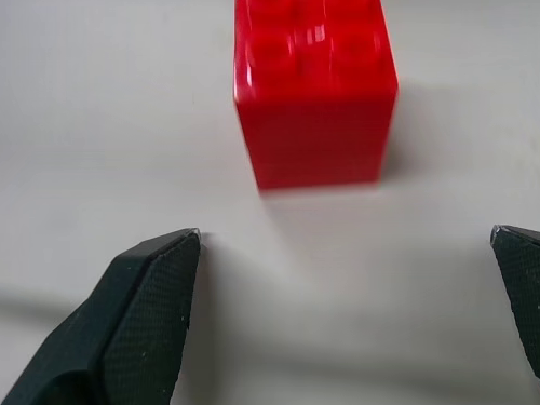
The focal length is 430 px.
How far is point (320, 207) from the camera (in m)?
0.105
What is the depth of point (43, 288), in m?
0.096
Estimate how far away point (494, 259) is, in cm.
9.8
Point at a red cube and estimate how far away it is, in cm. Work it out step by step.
Pixel: (315, 83)
Opposite edges: (234, 86), (395, 74)
Span in the image = √((395 − 234)² + (86 − 74)²) = 161 px
Actual span ≈ 3.1 cm
Depth = focal length × actual span / span in the image = 430 × 3.1 / 161 = 8.3 cm
